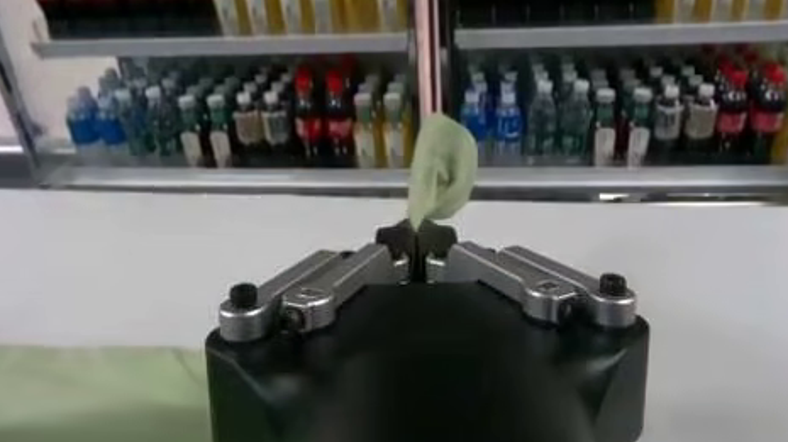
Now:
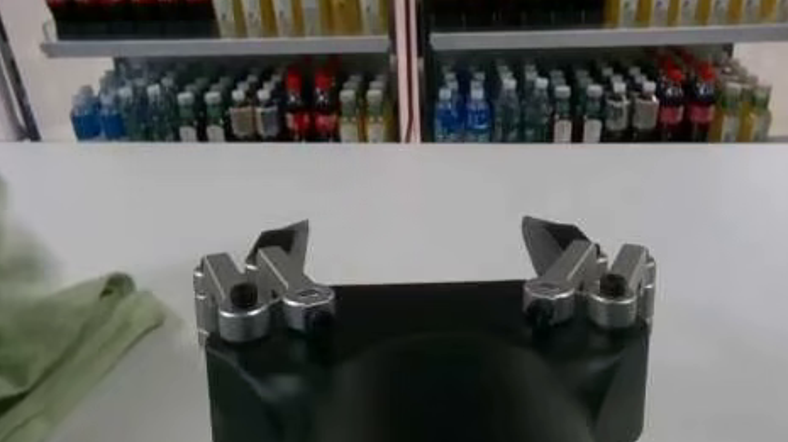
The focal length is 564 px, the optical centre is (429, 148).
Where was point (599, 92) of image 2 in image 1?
[647, 96]
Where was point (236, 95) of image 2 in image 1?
[241, 98]
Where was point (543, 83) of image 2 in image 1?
[582, 86]
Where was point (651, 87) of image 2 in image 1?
[708, 90]
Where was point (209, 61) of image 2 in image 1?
[213, 61]
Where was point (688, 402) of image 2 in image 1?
out of view
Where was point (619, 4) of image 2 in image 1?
out of view
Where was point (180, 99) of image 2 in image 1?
[181, 102]
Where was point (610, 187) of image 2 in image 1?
[706, 286]
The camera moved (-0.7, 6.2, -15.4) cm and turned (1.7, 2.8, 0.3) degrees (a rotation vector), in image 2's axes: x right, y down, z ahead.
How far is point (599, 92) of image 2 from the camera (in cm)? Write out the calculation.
Same point in image 1: (647, 96)
Lens distortion: small
With the camera's turn undone = (647, 96) rotated by (-1.7, -2.8, -0.3) degrees = (615, 113)
Parallax in y = 113 - 92 = 21 px
Pixels from centre = 113 - 148 = -35 px
Depth = (focal length · move down - pixels from centre · move ahead) / parallax = (564 · 6.2 - (-35) · (-15.4)) / 21 = (3496.8 - 539) / 21 = 2957.8 / 21 = 140.8 cm
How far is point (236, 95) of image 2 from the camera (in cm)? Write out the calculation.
Same point in image 1: (241, 98)
Lens distortion: small
With the camera's turn undone = (241, 98) rotated by (-1.7, -2.8, -0.3) degrees = (210, 115)
Parallax in x = 210 - 236 = -26 px
Pixels from centre = 210 - 429 = -219 px
Depth = (focal length · move right - pixels from centre · move ahead) / parallax = (564 · (-0.7) - (-219) · (-15.4)) / (-26) = (-394.8 - 3372.6) / (-26) = -3767.4 / (-26) = 144.9 cm
